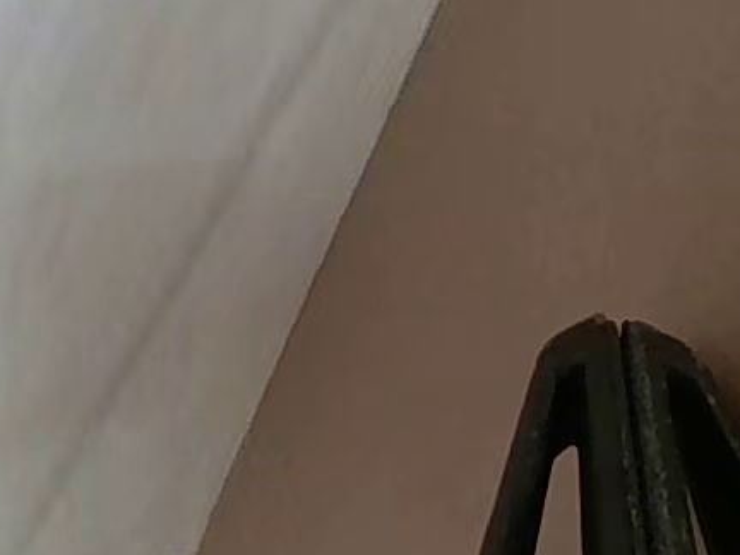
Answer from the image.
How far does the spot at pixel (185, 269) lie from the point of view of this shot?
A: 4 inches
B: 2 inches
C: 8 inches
C
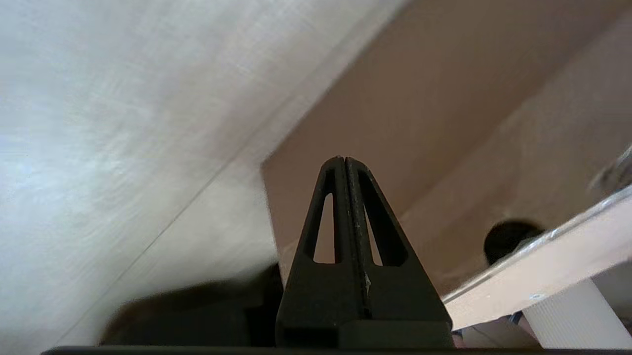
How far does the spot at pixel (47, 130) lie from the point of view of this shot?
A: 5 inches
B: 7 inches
B
